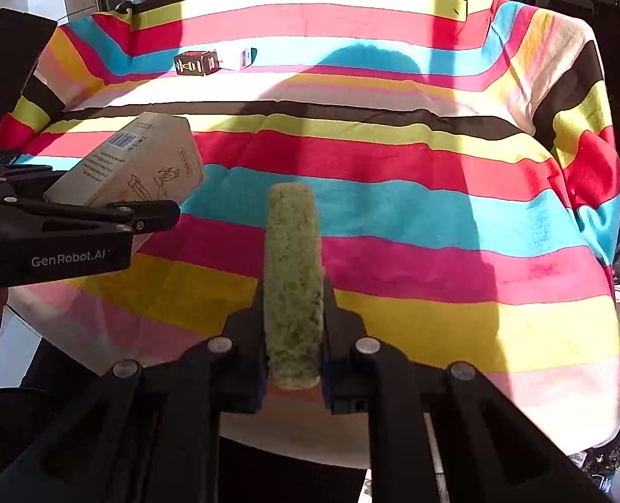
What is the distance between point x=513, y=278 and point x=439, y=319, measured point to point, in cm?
6.6 cm
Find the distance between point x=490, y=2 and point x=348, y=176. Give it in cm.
46.0 cm
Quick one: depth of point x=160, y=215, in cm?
15.9 cm
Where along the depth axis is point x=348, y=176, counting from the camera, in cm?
24.7 cm
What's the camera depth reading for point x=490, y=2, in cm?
33.5 cm
